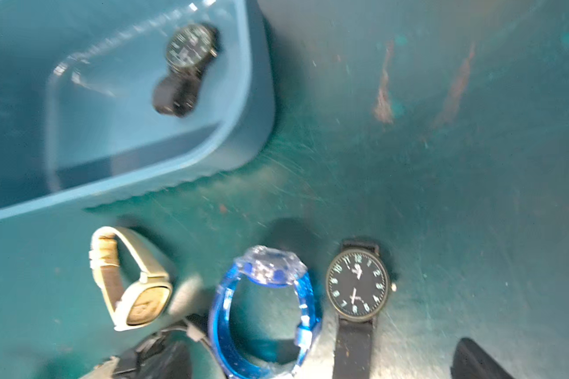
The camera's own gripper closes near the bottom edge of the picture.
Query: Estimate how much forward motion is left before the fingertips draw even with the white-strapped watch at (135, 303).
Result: 8.9 cm
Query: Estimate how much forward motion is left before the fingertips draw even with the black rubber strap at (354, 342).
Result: 6.6 cm
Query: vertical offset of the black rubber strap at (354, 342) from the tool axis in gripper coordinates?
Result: 7.0 cm down
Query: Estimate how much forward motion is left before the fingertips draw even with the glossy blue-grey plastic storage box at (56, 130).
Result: 20.8 cm
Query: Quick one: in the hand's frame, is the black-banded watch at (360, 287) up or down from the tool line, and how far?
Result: 4.2 cm down
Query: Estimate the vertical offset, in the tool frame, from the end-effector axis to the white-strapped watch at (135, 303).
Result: 6.4 cm down
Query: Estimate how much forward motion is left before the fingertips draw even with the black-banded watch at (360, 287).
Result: 8.1 cm
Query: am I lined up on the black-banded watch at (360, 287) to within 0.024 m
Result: No
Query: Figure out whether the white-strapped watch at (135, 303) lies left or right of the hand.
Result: Left
